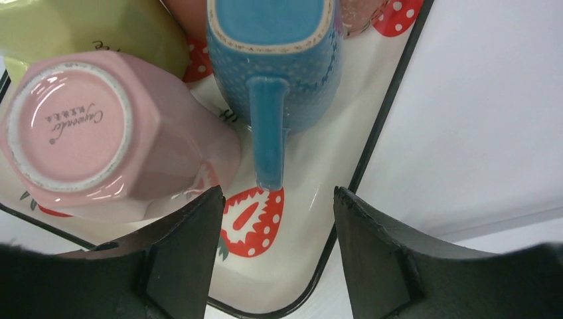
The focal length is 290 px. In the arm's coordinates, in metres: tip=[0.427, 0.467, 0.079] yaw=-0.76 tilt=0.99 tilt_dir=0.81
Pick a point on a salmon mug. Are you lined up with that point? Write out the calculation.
Salmon mug: at (112, 139)
Spot straight below the gripper: (277, 192)
Error right in the picture ≈ -0.058 m
Error up in the picture ≈ 0.021 m
Picture right, in the arm's axes = (cos(yaw), sin(yaw)) = (cos(-0.76), sin(-0.76)) = (0.725, -0.689)
Picture up, in the arm's axes = (-sin(yaw), cos(yaw)) = (0.689, 0.725)
Move = error right × picture right + error up × picture up = -0.058 × (0.725, -0.689) + 0.021 × (0.689, 0.725) = (-0.028, 0.055) m
Target = tip + move = (0.427, 0.467) + (-0.028, 0.055) = (0.399, 0.522) m
Length of the move = √((-0.028)² + 0.055²) = 0.062 m
Lined up (within 0.02 m)? 0.062 ≥ 0.02, so no
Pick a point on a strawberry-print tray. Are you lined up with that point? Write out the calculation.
Strawberry-print tray: at (278, 222)
Spot straight below the gripper: (277, 192)
Error right in the picture ≈ 0.001 m
Error up in the picture ≈ -0.023 m
Picture right, in the arm's axes = (cos(yaw), sin(yaw)) = (cos(-0.76), sin(-0.76)) = (0.725, -0.689)
Picture up, in the arm's axes = (-sin(yaw), cos(yaw)) = (0.689, 0.725)
Move = error right × picture right + error up × picture up = 0.001 × (0.725, -0.689) + (-0.023) × (0.689, 0.725) = (-0.015, -0.017) m
Target = tip + move = (0.427, 0.467) + (-0.015, -0.017) = (0.412, 0.450) m
Length of the move = √((-0.015)² + (-0.017)²) = 0.023 m
Lined up (within 0.02 m)? 0.023 ≥ 0.02, so no
